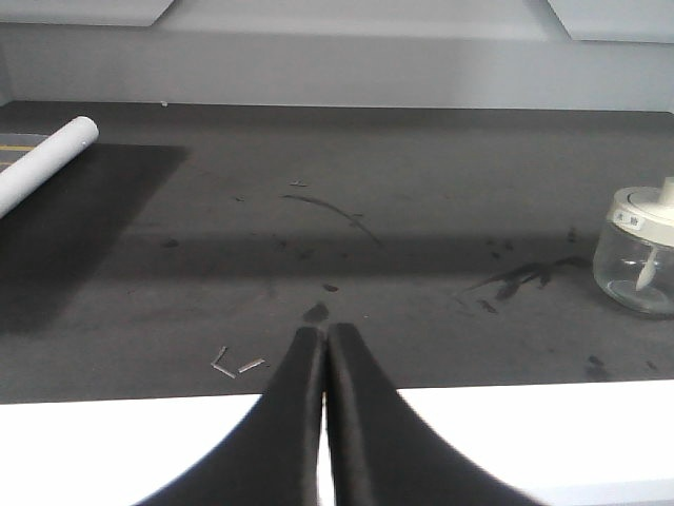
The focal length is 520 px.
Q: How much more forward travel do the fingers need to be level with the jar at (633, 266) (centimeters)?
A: 26.1 cm
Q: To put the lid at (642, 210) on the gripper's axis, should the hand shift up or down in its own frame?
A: Down
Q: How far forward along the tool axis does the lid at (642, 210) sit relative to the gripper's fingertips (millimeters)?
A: 267 mm
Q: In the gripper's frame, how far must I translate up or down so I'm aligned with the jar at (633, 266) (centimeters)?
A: Down 10.3 cm
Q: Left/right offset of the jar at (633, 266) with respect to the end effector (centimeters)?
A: Right 24.2 cm
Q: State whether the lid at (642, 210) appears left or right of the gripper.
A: Right
